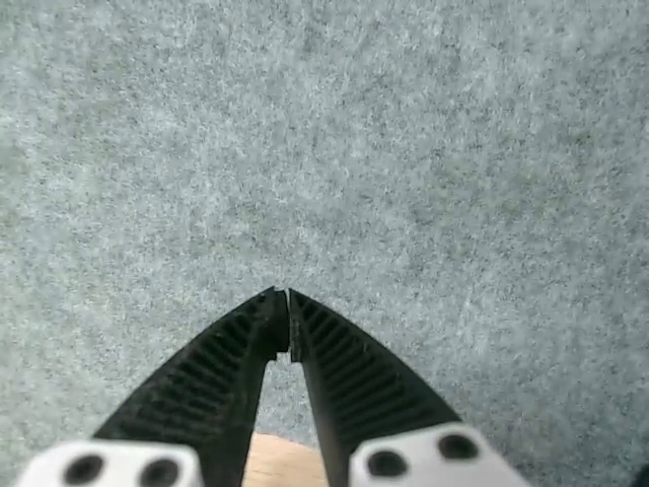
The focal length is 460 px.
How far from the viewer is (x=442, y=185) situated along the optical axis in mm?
195

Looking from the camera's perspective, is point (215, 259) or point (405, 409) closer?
point (405, 409)

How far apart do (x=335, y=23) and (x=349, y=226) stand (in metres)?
0.082

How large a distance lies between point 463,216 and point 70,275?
0.567 feet

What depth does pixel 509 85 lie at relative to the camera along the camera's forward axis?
0.187 meters

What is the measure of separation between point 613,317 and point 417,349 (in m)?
0.088

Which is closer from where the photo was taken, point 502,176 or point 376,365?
point 376,365

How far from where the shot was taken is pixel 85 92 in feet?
0.616

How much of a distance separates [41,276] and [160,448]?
0.160 metres

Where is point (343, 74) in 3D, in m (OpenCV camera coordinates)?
(0.010, -0.066, 0.187)

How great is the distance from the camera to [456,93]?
0.617ft

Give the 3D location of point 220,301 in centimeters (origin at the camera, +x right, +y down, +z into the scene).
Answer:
(-4.4, 2.9, 20.5)

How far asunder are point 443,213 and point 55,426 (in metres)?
0.204

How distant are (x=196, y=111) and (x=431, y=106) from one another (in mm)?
96

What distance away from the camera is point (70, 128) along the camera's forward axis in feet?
0.625

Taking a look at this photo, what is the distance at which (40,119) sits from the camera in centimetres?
19.0

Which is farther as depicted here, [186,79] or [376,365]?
[186,79]

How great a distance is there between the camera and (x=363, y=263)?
0.202m

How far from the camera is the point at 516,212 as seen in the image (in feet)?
0.647

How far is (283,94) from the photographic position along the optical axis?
0.188 meters

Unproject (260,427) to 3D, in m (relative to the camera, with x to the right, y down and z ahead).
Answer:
(-0.027, 0.089, 0.217)
